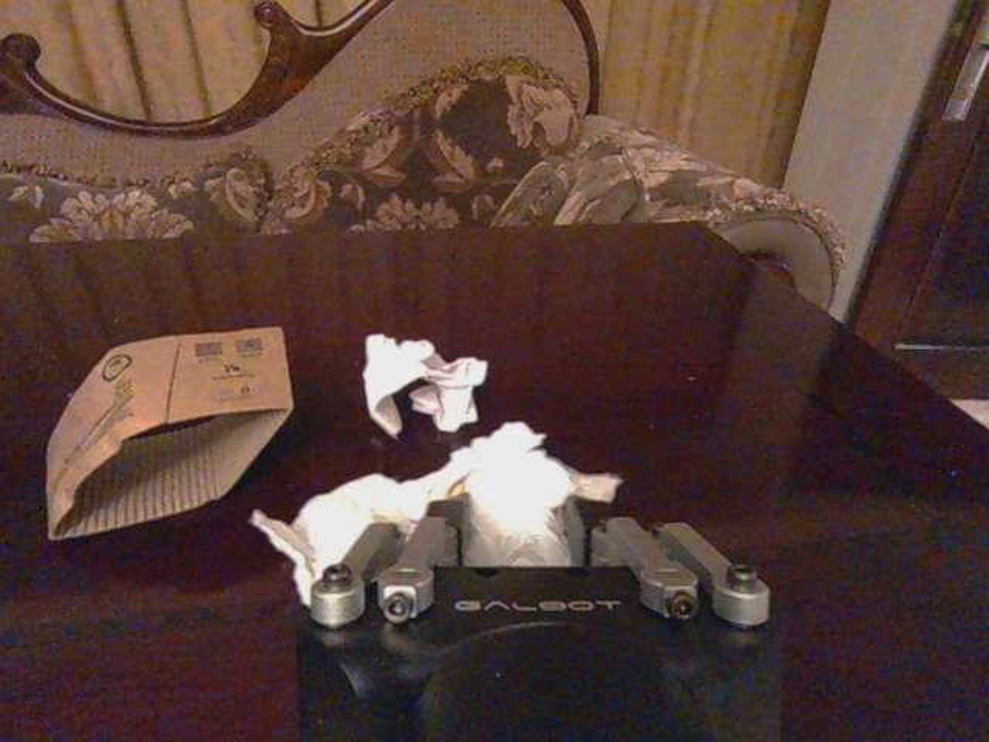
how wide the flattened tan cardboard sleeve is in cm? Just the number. 7.1
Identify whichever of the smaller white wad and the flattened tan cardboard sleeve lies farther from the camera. smaller white wad
